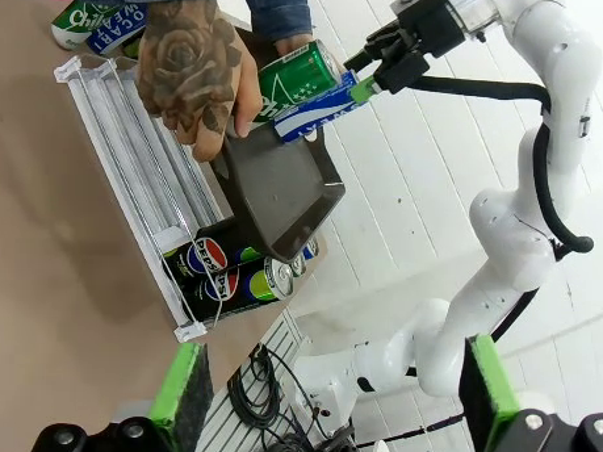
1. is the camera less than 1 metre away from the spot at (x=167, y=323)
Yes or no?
Yes.
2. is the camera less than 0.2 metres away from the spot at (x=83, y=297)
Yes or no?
No.
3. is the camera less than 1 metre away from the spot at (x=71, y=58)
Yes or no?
Yes.
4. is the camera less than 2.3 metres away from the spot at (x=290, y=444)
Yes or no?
Yes.
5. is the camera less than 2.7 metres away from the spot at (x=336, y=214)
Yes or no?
Yes.
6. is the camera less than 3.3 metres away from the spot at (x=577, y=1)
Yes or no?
Yes.
